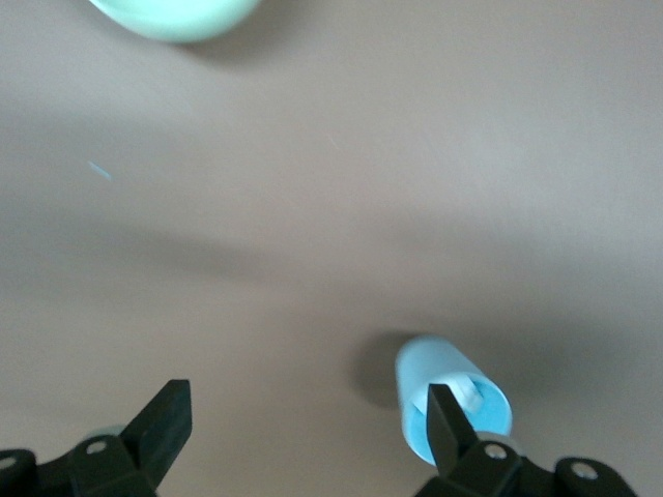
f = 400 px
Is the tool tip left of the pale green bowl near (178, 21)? no
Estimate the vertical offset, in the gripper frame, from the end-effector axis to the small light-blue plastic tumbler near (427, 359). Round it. The gripper should go 4 cm down.
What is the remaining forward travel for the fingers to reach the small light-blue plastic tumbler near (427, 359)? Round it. Something like 15 cm.
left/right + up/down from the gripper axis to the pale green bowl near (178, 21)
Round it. It's 9 cm to the left and 21 cm up.
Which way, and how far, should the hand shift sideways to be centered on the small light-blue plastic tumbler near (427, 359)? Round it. About 8 cm to the right, I think.
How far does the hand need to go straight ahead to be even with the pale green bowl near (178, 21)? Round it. About 12 cm.
